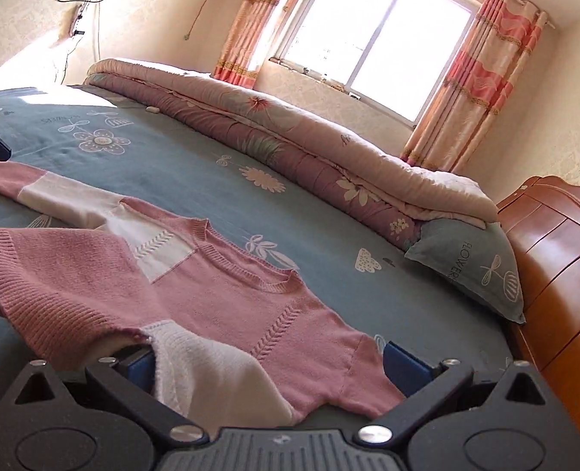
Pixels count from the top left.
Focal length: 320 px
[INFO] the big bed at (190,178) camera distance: 73.9 centimetres
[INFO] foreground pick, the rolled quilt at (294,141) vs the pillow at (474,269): the pillow
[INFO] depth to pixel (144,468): 4.0 centimetres
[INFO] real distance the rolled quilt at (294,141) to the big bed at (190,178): 45.3 centimetres
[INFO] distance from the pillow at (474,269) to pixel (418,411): 91.3 centimetres
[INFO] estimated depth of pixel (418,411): 6.0 centimetres
